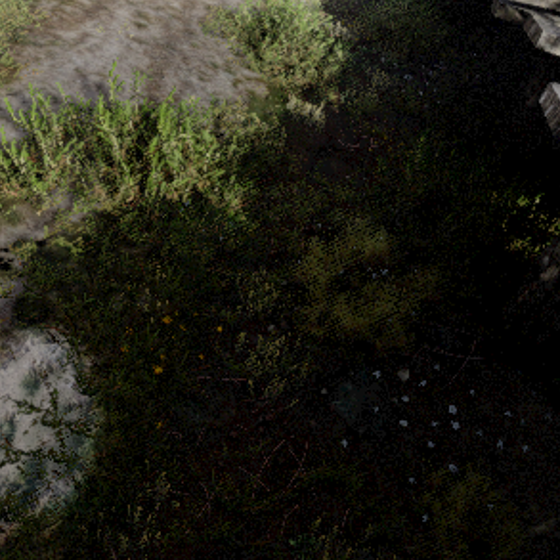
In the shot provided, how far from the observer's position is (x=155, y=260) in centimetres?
419

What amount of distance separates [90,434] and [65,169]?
6.61 ft

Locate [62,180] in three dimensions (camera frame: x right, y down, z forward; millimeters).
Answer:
(-1557, -727, 4302)

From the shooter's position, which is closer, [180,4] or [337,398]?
[337,398]

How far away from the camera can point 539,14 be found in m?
4.83

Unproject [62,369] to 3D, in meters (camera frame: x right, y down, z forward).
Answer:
(-1.21, 0.48, 3.45)

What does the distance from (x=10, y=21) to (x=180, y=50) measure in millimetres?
1694

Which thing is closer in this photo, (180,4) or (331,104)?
(331,104)

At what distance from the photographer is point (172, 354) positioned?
362 centimetres

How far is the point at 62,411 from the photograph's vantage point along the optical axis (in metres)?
3.30

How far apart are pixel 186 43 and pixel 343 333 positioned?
12.9ft

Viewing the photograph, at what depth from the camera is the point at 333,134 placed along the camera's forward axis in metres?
6.13

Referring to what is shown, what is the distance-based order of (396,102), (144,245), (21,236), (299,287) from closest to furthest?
(21,236), (144,245), (299,287), (396,102)

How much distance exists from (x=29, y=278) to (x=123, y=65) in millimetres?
2903

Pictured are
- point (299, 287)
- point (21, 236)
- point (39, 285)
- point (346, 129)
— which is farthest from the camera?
point (346, 129)

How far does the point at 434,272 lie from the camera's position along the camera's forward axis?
178 inches

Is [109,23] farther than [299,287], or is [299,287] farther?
[109,23]

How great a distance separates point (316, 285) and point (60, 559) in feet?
7.14

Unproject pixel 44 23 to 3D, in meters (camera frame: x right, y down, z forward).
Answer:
(-2.42, -2.65, 6.02)

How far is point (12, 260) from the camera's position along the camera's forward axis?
12.5 feet

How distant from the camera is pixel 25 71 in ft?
17.4

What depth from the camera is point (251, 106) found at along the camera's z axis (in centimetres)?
593

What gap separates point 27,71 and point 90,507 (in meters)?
3.96
